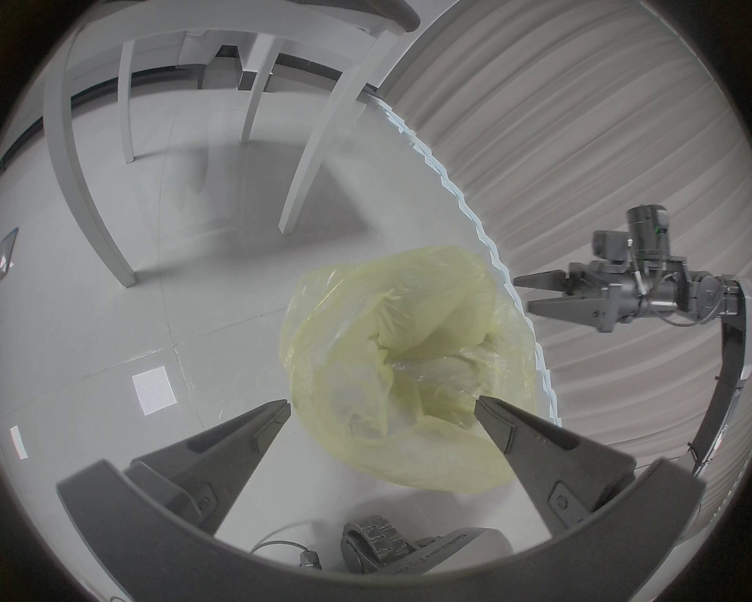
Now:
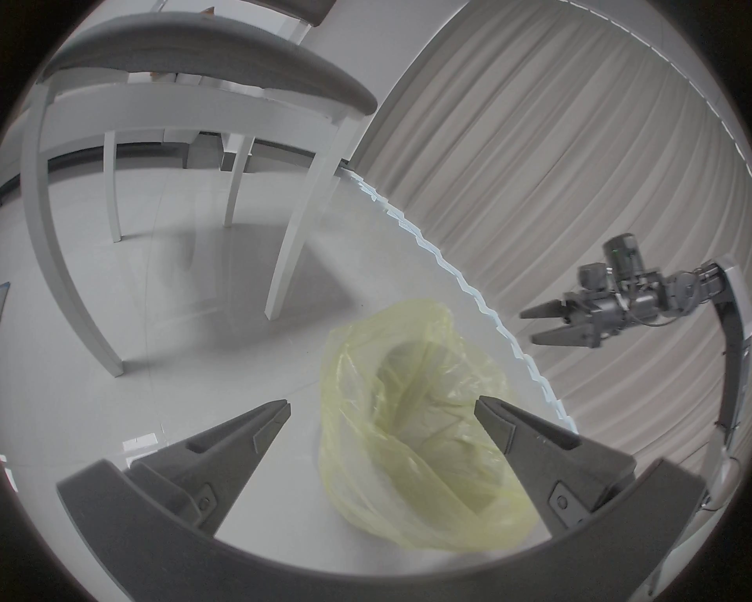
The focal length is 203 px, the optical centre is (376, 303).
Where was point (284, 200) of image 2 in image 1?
[305, 121]
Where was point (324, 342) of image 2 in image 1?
[334, 262]
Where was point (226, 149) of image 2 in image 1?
[245, 69]
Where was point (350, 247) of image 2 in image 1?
[370, 175]
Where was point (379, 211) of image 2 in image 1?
[405, 143]
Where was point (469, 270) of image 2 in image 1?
[489, 220]
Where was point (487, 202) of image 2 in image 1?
[521, 154]
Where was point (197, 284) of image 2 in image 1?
[211, 198]
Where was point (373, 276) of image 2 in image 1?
[390, 207]
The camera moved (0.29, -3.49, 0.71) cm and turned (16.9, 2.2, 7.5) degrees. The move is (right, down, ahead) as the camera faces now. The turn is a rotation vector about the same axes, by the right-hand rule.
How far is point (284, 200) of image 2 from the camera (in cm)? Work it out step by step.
Match in image 1: (305, 121)
Lens distortion: too large to triangulate
Depth ≈ 81.2 cm
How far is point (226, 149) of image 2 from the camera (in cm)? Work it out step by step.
Match in image 1: (245, 69)
Lens distortion: too large to triangulate
Depth ≈ 65.6 cm
